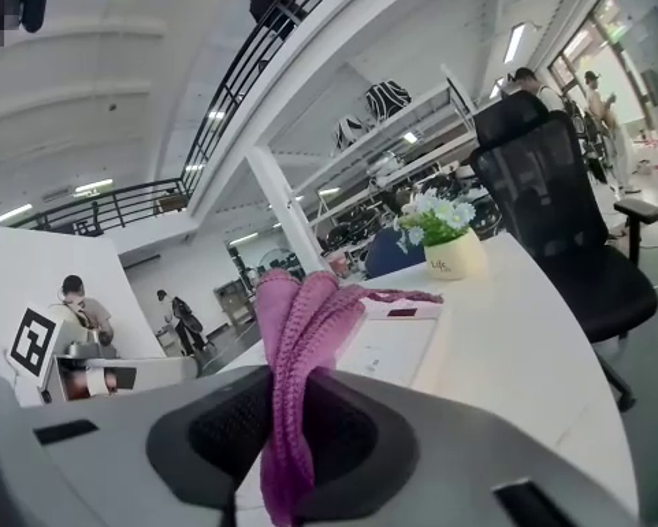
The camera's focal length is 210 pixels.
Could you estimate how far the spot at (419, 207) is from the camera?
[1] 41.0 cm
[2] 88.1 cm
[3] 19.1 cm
1
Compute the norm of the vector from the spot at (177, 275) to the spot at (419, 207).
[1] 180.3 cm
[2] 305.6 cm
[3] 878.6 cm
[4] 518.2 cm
4
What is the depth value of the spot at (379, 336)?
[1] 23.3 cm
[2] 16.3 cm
1
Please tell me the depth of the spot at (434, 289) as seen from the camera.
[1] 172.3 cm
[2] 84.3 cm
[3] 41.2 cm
3
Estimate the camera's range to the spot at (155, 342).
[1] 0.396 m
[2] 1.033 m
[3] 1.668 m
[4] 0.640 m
3
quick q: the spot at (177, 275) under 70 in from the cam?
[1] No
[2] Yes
1
